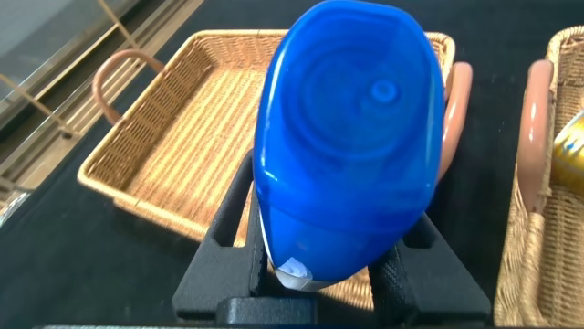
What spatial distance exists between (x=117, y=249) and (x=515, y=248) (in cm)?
43.0

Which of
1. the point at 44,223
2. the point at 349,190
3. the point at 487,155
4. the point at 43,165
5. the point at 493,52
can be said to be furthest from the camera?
the point at 43,165

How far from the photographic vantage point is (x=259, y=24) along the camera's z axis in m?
0.579

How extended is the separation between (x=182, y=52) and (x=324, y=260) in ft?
1.610

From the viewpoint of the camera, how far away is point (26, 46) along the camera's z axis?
167.6cm

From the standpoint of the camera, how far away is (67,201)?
1.508 ft

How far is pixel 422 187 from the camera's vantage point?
6.3cm

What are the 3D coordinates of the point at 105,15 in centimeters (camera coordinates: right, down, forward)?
(-123.2, -100.7, 195.2)

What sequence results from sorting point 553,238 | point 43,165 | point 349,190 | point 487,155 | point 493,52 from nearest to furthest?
point 349,190 < point 553,238 < point 487,155 < point 493,52 < point 43,165

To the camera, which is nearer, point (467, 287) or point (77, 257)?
point (467, 287)

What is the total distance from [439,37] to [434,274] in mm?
327

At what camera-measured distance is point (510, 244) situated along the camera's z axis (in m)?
0.243

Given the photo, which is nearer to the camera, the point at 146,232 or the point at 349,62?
the point at 349,62

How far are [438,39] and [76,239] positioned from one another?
1.740 feet

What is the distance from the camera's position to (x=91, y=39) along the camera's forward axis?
192.7 centimetres

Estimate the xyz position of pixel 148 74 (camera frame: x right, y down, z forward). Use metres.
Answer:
(-0.288, -0.188, 0.596)

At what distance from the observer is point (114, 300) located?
0.340m

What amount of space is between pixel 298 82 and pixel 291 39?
1.0 cm

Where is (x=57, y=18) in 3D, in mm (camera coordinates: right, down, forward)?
(-1398, -889, 1756)

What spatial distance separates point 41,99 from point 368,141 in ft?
7.668

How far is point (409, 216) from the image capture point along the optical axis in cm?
6.5

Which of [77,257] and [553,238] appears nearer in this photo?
[553,238]

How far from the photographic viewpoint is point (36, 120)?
1.784 m
